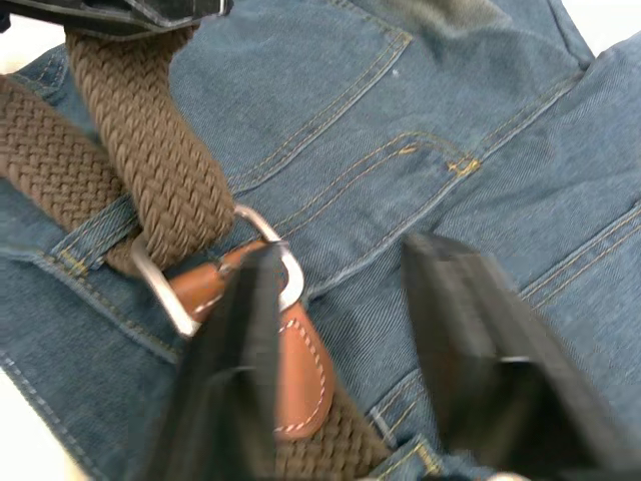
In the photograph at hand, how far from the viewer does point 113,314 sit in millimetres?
141

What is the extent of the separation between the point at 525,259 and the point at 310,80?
153mm

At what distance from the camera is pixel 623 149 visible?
216mm

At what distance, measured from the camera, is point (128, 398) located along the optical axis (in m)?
0.131

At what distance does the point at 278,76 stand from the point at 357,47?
0.061 m

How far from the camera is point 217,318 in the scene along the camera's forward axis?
0.071 m

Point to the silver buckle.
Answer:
(291, 278)

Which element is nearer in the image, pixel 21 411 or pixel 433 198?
pixel 21 411

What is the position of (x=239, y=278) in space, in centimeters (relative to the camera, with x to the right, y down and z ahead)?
(-1.7, 0.8, 8.2)

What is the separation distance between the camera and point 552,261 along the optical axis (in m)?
0.178

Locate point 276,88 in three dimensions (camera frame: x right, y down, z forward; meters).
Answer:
(-0.025, -0.085, 0.224)

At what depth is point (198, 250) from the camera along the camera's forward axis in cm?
13.4

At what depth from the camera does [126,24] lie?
0.329 ft

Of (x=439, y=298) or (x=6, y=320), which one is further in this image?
(x=6, y=320)

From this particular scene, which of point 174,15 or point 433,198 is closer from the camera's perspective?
point 174,15

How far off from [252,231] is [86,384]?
0.263ft

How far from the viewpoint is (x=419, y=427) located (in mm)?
124
